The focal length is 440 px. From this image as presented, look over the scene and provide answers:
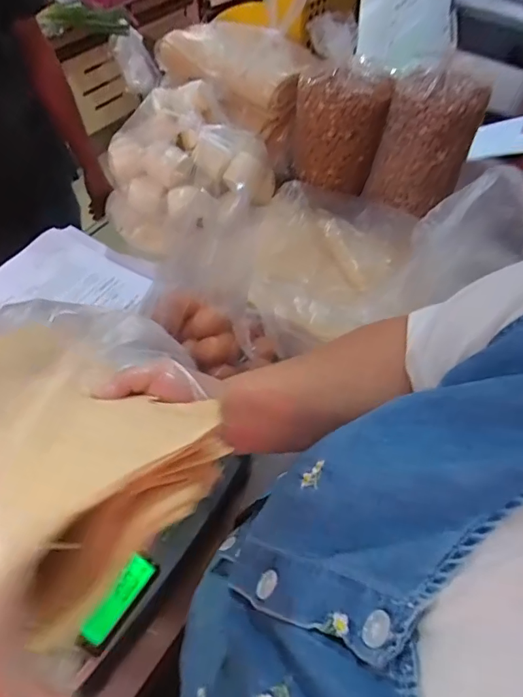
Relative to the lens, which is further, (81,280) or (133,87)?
(133,87)

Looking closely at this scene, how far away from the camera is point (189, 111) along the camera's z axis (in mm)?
727

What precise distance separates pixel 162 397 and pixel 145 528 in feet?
0.39

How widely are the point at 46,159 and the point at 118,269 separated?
0.45m

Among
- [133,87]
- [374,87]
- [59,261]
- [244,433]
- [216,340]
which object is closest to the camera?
[244,433]

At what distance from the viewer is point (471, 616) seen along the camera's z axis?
0.19 m

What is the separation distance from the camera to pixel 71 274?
2.575 feet

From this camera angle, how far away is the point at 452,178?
0.75 meters

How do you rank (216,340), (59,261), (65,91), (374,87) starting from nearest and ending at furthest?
(216,340)
(374,87)
(59,261)
(65,91)

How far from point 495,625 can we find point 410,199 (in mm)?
726

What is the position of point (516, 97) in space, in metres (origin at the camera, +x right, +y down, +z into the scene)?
(0.727, -0.715, 1.245)

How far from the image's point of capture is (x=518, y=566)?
18.3 centimetres

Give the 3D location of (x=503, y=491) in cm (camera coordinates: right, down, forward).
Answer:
(11.1, 6.6, 20.2)

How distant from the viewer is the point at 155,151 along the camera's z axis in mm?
706

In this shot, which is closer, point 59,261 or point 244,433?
point 244,433

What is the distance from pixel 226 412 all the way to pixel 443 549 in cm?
20.3

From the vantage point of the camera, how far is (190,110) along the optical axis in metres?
0.73

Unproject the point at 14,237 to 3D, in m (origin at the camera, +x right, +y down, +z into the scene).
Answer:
(-0.574, -0.259, 1.017)

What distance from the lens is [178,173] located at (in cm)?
74.4

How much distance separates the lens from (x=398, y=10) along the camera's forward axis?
956mm

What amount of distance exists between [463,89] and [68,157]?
0.89 meters

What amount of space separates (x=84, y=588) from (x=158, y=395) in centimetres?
15.3

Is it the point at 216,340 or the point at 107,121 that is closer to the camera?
the point at 216,340
